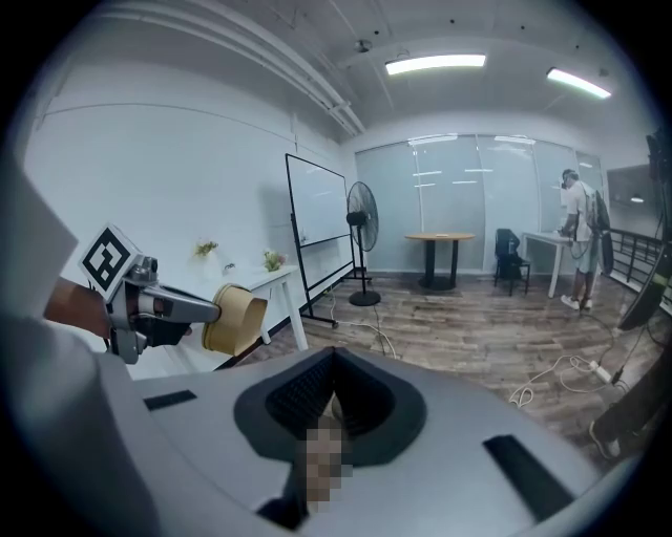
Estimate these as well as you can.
Operator: Tell me if point (379, 178) is nearer to the camera than 1 m.
Robot: No.
Operator: What's the as-the-crow-flies distance from point (377, 291) to point (376, 260)? [metres] Digits only.
Robot: 1.04
Operator: Work out how far point (474, 224) is from the camera's viewpoint. [metres] Digits only.
Robot: 2.15
Operator: Find the real distance, not the image one, between point (336, 124) and point (474, 224). [metres] Digits only.
Robot: 3.31
Operator: Distance of point (439, 324) from the lens? [metres] Digits only.
Robot: 1.33
Operator: Report the depth difference of point (376, 260) with respect to point (411, 199). [metres] Digits only.
Robot: 0.63
